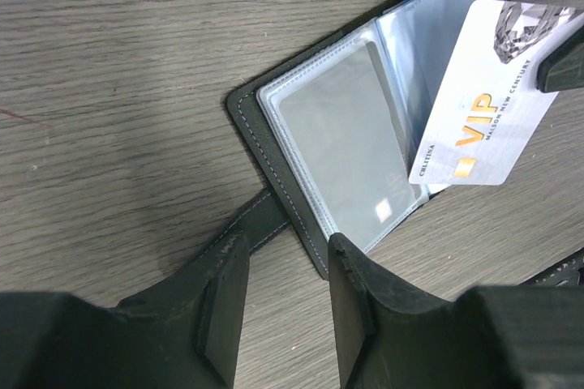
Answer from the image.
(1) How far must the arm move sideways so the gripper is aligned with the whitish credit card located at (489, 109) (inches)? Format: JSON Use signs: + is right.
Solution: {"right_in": 4}
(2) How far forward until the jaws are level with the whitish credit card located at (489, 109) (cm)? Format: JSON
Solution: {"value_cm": 5}
